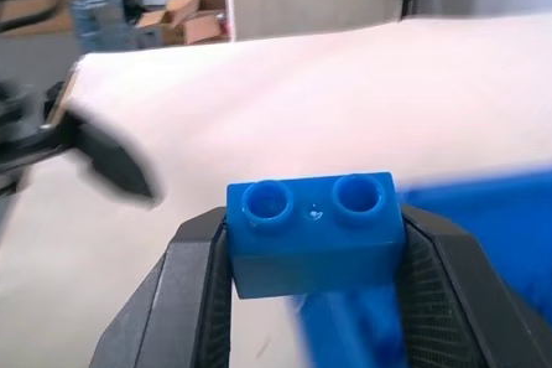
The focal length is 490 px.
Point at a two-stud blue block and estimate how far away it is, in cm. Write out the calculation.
Location: (317, 234)
Endpoints: (311, 177), (320, 291)
Span in the image = √((320 − 311)² + (291 − 177)²) = 114 px
True span ≈ 2.2 cm
Depth = focal length × true span / span in the image = 490 × 2.2 / 114 = 9.5 cm
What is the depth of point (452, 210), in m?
0.216
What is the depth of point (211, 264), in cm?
7.5
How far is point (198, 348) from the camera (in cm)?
6.1
